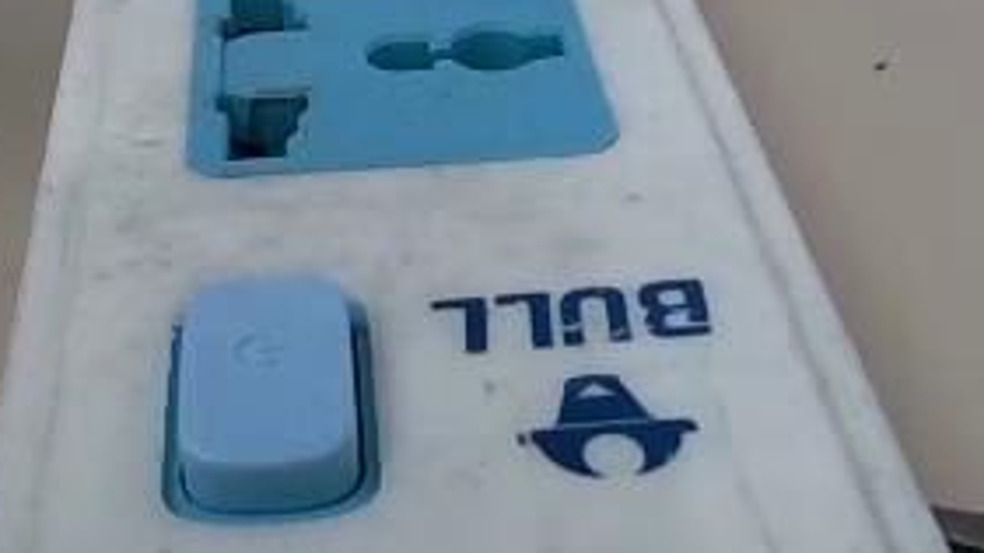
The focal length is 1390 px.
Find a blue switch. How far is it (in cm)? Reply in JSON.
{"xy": [260, 397], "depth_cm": 8.0}
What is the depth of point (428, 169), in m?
0.100
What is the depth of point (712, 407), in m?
0.082
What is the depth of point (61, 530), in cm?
7.7
